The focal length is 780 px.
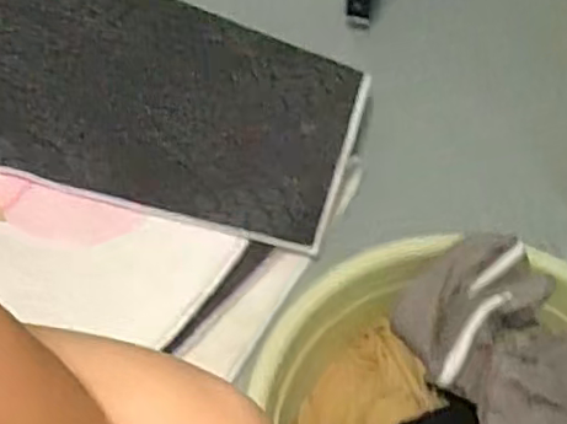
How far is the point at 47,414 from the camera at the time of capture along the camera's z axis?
0.281m

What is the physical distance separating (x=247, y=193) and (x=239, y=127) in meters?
0.077

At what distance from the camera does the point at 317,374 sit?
0.772 meters

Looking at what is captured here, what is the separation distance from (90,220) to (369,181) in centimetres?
39.5

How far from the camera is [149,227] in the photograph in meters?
0.913

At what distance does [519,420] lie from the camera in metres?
0.626

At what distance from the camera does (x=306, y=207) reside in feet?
2.935

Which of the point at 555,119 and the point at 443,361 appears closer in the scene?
the point at 443,361

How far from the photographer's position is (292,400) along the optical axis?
774 mm

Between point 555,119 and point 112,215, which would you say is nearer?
point 112,215

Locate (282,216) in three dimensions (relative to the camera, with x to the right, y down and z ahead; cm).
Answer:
(-0.1, 0.6, 89.6)

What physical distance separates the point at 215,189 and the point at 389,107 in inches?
13.18

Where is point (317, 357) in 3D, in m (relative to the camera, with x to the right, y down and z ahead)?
(0.034, 0.145, 0.772)

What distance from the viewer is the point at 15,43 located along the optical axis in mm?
993

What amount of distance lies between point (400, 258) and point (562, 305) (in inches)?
6.15

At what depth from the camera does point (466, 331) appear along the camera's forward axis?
64.0cm

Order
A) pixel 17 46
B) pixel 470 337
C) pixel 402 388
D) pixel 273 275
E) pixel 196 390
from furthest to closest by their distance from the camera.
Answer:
pixel 17 46
pixel 273 275
pixel 402 388
pixel 470 337
pixel 196 390

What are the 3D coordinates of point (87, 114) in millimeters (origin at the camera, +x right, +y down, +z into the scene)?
(-231, -113, 935)

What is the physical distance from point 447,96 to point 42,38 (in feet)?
1.774

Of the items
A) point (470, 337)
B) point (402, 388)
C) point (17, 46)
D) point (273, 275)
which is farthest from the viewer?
point (17, 46)

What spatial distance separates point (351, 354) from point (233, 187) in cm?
25.6

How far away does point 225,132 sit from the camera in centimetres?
91.5

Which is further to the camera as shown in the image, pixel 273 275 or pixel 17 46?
pixel 17 46
